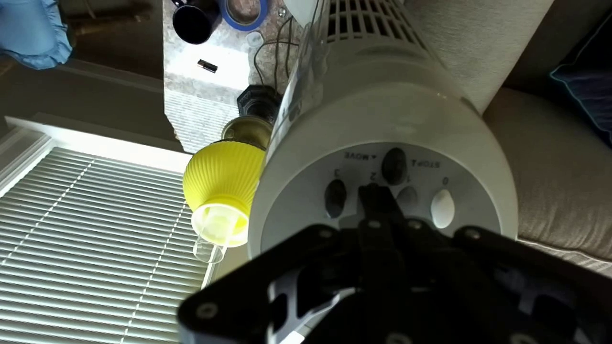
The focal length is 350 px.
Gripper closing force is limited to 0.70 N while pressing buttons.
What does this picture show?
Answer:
A black gripper is in front of the control panel of a white tower fan, with a yellow lamp, window blinds, a cluttered tabletop and a sofa around it.
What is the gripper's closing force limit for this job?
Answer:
The limit is 0.70 N.
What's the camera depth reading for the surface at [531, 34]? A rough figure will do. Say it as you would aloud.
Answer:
seventy-two centimetres
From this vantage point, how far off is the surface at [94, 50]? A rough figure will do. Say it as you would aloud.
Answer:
one hundred forty-one centimetres
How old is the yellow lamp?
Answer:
The photo can't tell us how old the lamp is.
